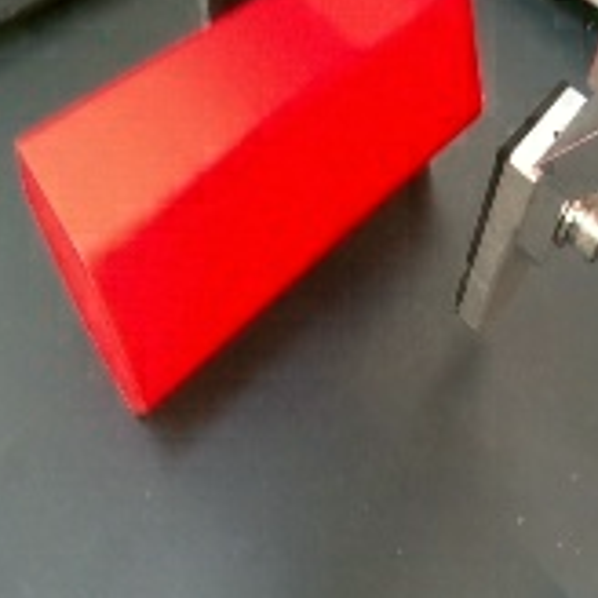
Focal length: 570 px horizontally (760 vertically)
If I'm looking through this camera, how far away is the point at [198, 147]? Round it. 11 cm
From this vantage point, how far off is the point at [1, 537]? Round it. 12 cm
Give me the depth of the point at [377, 537]. Round it. 12 cm
What distance separates the point at [402, 370] from the camera? Round it. 14 cm
What's the camera depth reading for the point at [381, 381]? Round it. 14 cm
